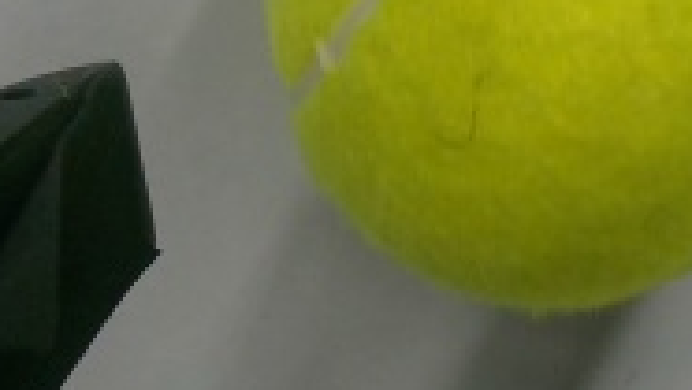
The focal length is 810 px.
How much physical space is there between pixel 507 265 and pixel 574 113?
0.064 ft

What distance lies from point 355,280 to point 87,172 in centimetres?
6.5

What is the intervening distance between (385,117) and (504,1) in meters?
0.02

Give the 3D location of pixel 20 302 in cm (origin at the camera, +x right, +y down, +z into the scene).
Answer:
(-2.6, 0.9, 7.5)

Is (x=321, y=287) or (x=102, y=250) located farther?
(x=321, y=287)

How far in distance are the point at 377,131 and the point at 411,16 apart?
0.01 meters

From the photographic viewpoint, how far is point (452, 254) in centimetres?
8.8

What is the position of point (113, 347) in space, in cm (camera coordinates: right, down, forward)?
(-3.7, 2.5, 14.6)

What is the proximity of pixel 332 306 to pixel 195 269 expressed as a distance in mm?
23

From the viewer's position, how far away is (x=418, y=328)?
0.462 ft

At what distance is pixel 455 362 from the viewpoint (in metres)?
0.14

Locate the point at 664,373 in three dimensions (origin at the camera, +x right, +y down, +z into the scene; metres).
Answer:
(0.056, 0.032, 0.138)

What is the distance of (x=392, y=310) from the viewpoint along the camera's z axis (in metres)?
0.14

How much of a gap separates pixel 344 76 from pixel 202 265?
6.5 cm

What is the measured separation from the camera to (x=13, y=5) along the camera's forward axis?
0.14 m

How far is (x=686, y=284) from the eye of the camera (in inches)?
5.33

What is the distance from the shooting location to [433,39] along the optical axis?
79 mm

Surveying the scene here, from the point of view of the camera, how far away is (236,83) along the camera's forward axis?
13.7cm

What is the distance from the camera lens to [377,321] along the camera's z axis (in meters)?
0.14

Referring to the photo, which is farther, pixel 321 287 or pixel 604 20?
pixel 321 287

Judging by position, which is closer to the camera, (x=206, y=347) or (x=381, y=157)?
(x=381, y=157)
